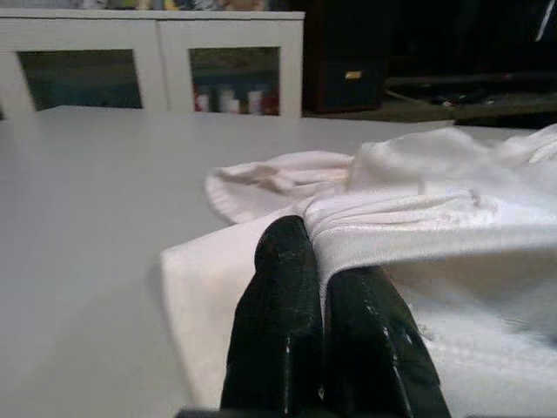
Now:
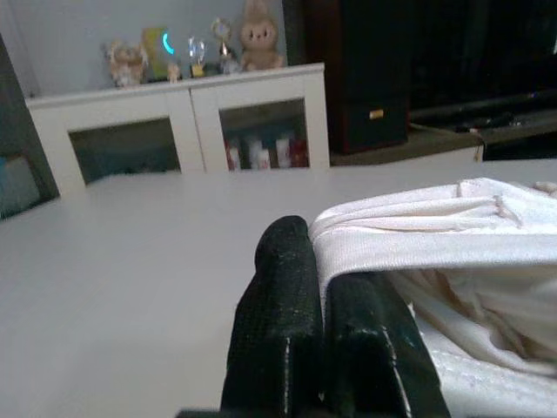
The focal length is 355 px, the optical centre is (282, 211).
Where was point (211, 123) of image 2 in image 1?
[180, 63]
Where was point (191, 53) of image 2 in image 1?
out of view
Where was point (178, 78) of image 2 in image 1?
[147, 9]
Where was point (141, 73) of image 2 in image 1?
[107, 0]
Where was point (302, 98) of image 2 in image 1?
[278, 48]
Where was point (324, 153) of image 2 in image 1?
[296, 109]
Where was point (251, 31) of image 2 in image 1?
out of view
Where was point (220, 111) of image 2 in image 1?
[190, 50]
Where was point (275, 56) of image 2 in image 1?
[256, 1]
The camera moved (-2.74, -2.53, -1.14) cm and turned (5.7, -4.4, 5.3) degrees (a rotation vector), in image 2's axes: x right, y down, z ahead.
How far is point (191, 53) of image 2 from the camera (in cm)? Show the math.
Same point in image 1: out of view, so can't triangulate
Depth by eye ≈ 110.0 cm
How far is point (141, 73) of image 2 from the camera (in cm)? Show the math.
Same point in image 1: (107, 0)
Lens distortion: small
Corrected for the turn = (107, 0) rotated by (-5.7, 4.4, -5.3) degrees = (132, 66)
Parallax in x = 132 − 141 = -9 px, too small to triangulate
Depth by eye ≈ 105.7 cm
